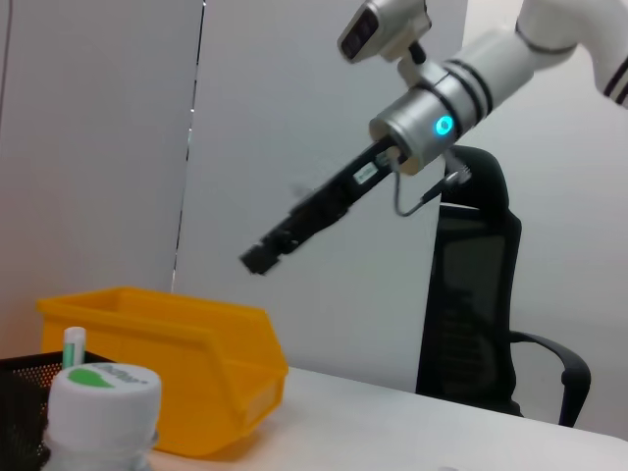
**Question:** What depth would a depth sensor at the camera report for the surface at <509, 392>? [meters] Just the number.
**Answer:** 1.79

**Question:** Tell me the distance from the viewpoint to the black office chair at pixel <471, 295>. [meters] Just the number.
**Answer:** 1.84

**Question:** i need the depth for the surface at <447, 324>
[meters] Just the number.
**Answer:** 1.85

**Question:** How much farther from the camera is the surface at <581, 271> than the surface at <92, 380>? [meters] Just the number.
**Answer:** 2.31

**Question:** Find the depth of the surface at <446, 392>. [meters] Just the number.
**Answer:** 1.84

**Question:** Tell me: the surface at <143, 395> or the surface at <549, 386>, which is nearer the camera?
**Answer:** surface at <143, 395>

